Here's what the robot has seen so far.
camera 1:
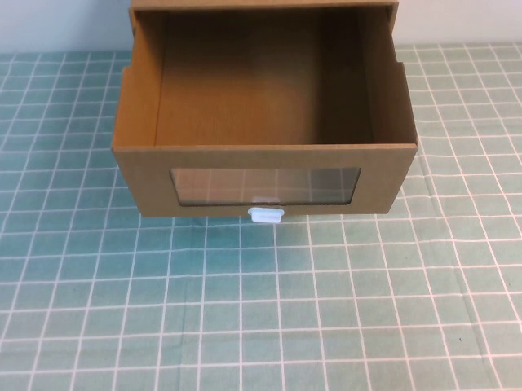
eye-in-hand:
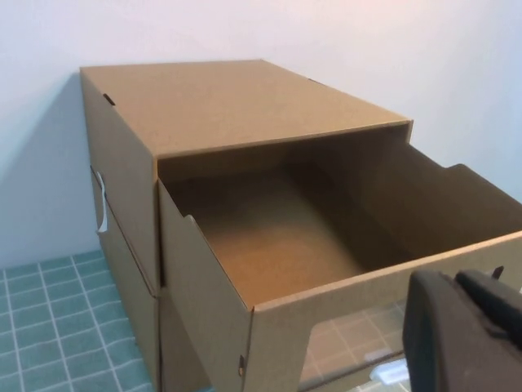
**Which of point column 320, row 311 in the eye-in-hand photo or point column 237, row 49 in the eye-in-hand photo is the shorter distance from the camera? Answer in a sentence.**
It's point column 320, row 311 in the eye-in-hand photo.

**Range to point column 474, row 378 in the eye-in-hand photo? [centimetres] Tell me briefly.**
Somewhere near 7.4cm.

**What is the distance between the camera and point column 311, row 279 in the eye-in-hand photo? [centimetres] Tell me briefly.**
Approximately 49.4cm.

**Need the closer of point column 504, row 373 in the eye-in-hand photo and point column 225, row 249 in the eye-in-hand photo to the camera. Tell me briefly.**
Closer: point column 504, row 373 in the eye-in-hand photo

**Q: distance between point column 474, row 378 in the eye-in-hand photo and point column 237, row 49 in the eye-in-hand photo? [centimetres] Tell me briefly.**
Close to 70.0cm.

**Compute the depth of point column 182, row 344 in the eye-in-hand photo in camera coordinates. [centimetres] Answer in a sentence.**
Point column 182, row 344 in the eye-in-hand photo sits about 50.0cm away.

